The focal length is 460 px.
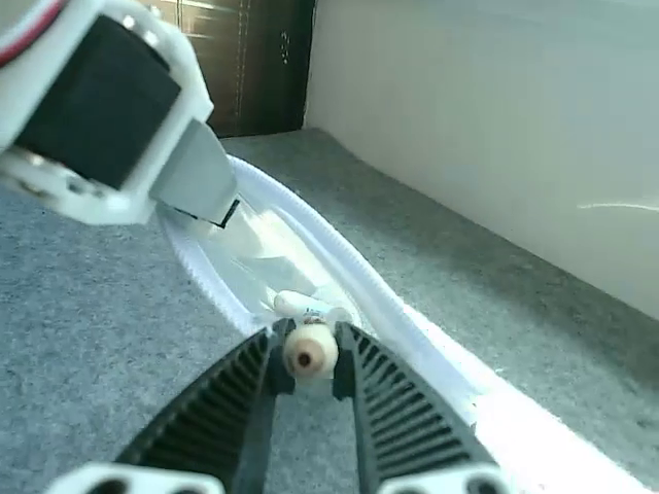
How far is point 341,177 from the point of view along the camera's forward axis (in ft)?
1.954

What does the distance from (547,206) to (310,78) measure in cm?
41.8

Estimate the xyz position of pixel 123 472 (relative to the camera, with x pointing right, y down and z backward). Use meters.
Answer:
(-0.033, 0.034, -0.070)

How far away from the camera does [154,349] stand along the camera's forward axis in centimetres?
30.1

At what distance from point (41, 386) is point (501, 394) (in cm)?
28.2

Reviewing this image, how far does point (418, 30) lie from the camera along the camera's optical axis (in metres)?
0.536

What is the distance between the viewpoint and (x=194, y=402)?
0.300 ft

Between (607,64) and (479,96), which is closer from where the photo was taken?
(607,64)

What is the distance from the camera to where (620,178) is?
1.336 feet

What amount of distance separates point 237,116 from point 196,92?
629 millimetres

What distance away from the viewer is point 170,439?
8.2 centimetres

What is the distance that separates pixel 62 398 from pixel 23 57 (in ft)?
0.784

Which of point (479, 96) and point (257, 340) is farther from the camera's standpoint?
point (479, 96)

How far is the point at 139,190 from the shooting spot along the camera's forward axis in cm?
11.0

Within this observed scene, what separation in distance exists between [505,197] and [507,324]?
17.5 centimetres

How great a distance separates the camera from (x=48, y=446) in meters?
0.237

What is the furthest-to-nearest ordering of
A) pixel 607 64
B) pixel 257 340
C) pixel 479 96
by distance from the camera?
pixel 479 96
pixel 607 64
pixel 257 340

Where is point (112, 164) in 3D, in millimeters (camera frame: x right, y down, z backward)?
(-49, -18, -101)

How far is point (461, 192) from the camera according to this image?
54.1 centimetres

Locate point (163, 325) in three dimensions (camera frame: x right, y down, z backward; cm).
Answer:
(-12.3, 5.4, -32.0)

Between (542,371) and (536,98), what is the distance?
262 millimetres

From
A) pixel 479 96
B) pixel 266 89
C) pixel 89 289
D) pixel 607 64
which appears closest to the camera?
pixel 89 289

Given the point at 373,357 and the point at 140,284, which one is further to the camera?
the point at 140,284
